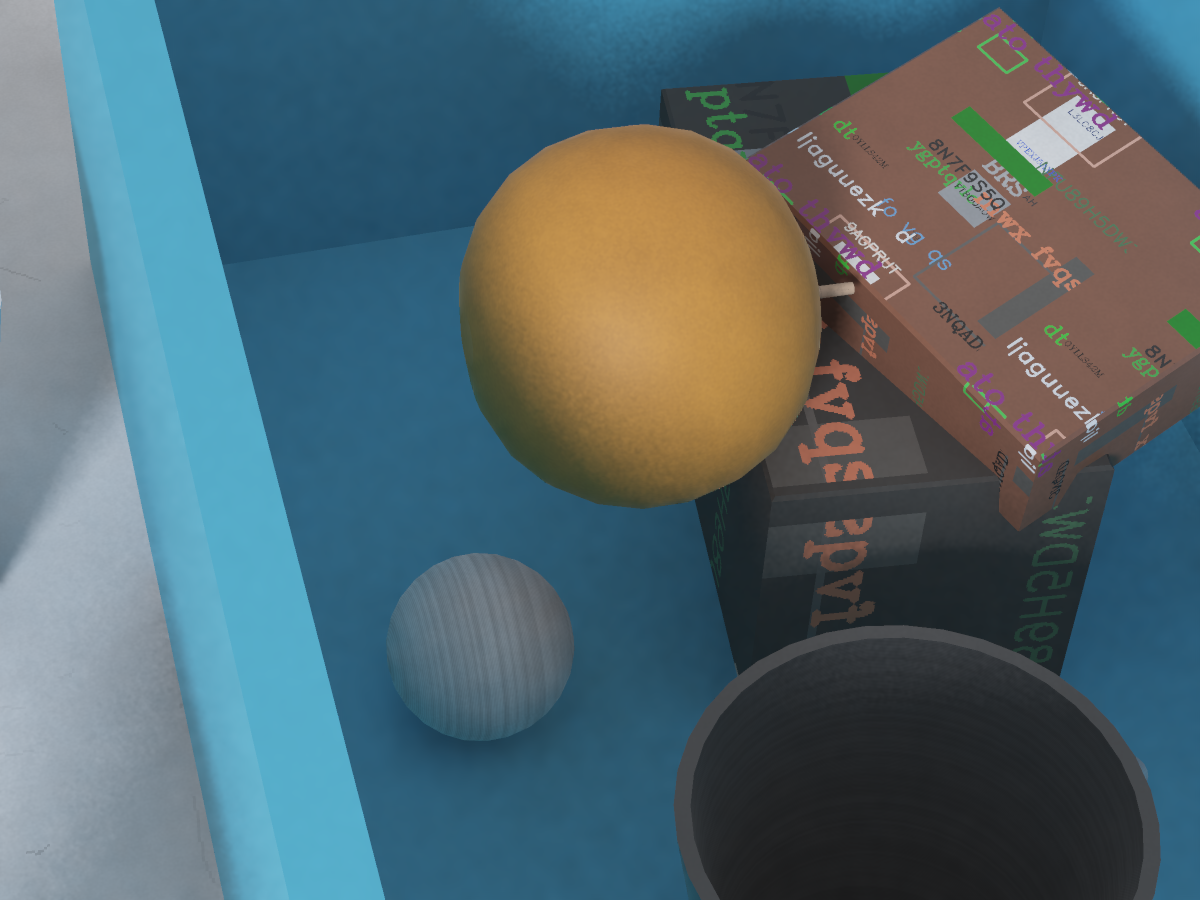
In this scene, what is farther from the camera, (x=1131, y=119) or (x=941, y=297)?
(x=1131, y=119)

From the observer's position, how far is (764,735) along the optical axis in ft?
1.654

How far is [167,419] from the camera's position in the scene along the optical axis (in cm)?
44.4

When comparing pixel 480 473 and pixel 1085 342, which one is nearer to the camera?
pixel 1085 342

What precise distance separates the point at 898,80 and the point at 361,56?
139 mm

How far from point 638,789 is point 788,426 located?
0.317ft

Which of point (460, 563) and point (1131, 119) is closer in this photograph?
point (460, 563)

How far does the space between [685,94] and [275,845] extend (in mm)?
294

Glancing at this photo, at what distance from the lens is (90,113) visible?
20.89 inches

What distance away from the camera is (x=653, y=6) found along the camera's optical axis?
2.133ft

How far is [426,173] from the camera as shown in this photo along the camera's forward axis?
670 mm

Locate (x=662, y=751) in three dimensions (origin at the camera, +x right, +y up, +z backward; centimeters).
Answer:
(1.3, -6.5, -57.7)

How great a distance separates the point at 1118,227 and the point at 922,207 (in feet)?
0.132

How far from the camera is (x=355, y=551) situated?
61.2cm

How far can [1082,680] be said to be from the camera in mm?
594

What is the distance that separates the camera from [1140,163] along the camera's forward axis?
1.835ft

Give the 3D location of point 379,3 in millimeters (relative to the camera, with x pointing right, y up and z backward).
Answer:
(-52, 105, -627)

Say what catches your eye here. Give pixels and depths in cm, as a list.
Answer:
- ball (480,647): 54.9 cm
